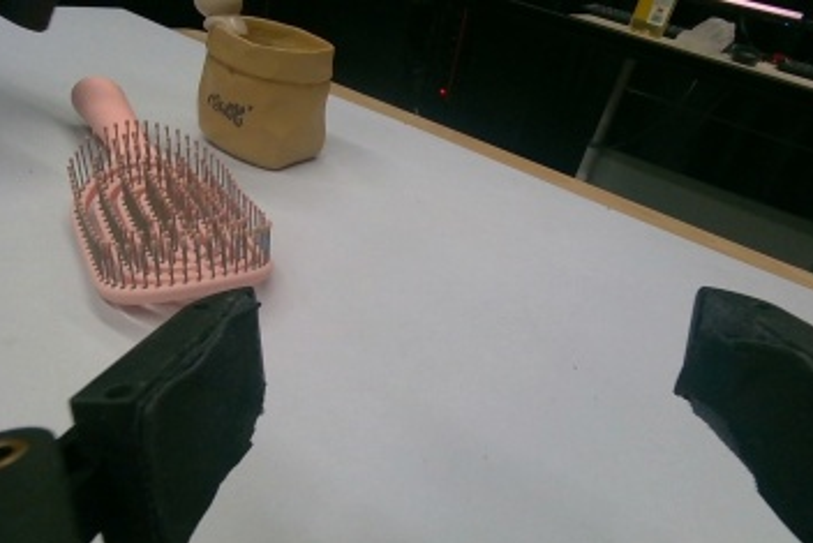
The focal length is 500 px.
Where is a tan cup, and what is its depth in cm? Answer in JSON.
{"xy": [264, 91], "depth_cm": 29.9}
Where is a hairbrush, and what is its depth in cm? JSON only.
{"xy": [172, 227], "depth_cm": 21.5}
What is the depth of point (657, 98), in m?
1.57
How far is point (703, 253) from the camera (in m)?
0.37
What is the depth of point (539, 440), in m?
0.19
